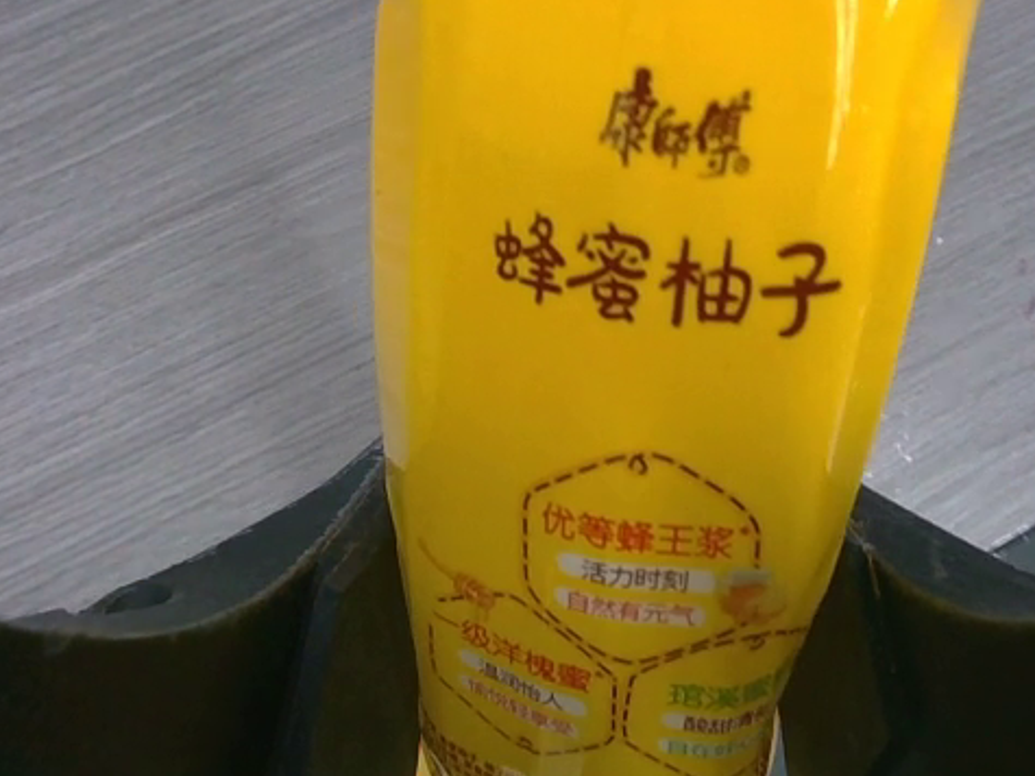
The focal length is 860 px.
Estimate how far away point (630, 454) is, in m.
0.080
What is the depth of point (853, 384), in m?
0.080
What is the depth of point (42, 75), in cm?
28.2
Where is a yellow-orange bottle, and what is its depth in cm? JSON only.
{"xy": [674, 40], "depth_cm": 6.8}
